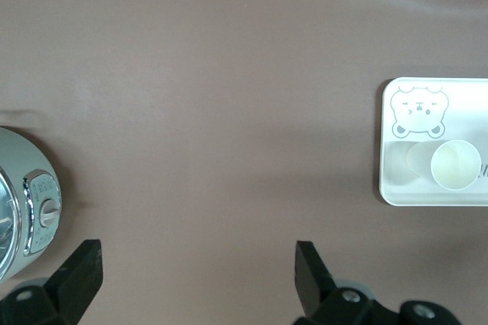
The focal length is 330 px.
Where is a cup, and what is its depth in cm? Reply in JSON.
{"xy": [449, 162], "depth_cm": 49.9}
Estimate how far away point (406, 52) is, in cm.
56.4
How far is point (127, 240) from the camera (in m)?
0.57
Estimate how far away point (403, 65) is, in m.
0.57
